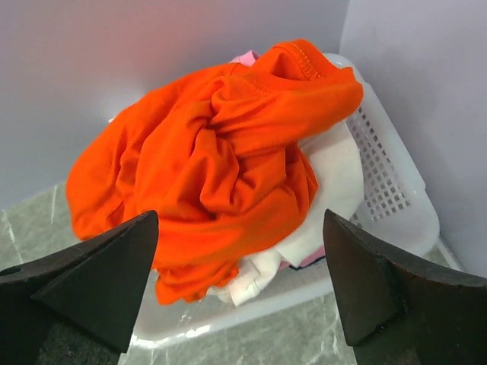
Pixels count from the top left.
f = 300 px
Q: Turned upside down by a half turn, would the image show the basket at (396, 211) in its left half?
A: Yes.
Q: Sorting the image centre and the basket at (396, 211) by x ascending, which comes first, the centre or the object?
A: The centre.
